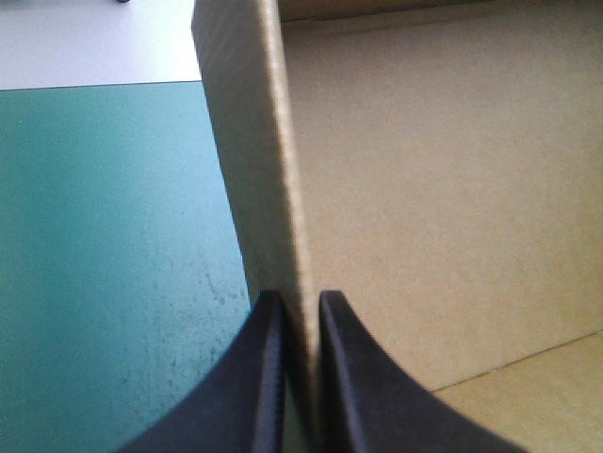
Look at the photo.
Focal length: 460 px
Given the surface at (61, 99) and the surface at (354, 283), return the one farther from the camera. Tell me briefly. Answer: The surface at (61, 99) is the more distant one.
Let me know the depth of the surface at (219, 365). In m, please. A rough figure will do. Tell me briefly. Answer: About 0.08 m.
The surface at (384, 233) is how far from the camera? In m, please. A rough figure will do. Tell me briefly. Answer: It's 0.21 m away.
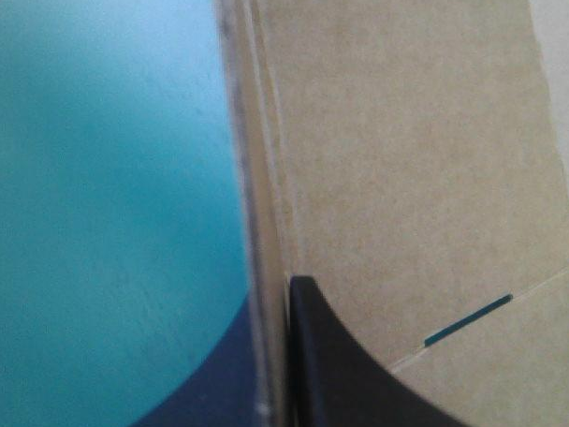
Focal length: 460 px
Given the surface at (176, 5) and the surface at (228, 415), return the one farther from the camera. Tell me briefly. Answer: The surface at (176, 5) is the more distant one.
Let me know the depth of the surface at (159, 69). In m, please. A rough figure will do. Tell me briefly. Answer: About 0.38 m.
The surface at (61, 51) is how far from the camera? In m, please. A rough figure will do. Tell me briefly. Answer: It's 0.41 m away.
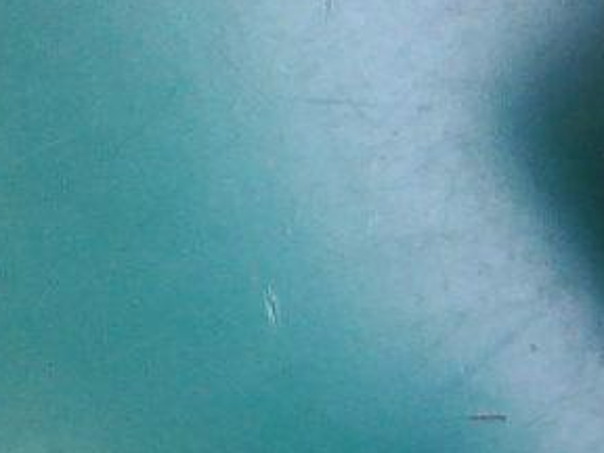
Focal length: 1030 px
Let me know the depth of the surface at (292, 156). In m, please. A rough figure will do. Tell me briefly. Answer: About 0.23 m.
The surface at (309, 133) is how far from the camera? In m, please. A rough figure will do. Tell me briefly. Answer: It's 0.23 m away.
